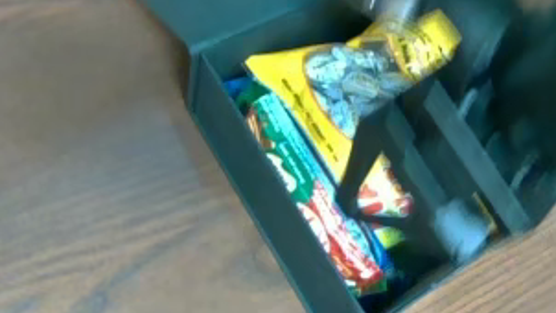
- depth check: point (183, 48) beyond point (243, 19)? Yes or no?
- yes
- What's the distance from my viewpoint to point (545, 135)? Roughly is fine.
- 0.20 metres, roughly.
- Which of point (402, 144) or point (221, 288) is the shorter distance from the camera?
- Point (402, 144) sits closer.
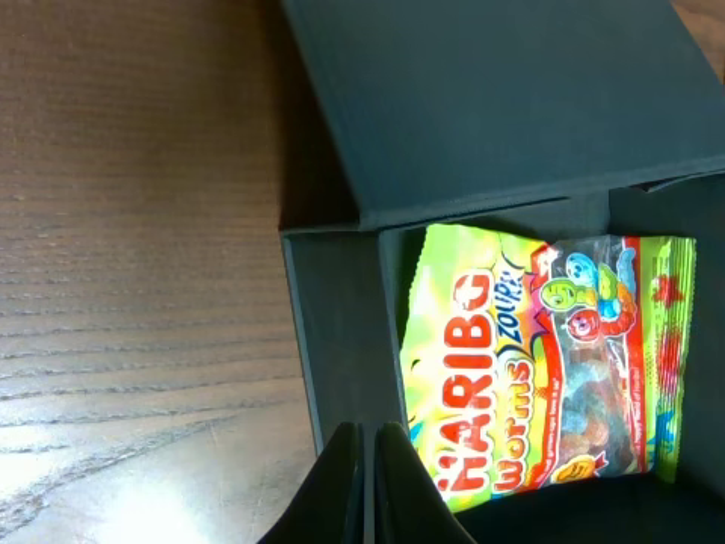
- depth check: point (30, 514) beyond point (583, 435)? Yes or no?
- no
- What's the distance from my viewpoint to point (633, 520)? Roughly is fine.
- 0.25 metres, roughly.
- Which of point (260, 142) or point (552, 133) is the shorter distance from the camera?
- Point (552, 133) sits closer.
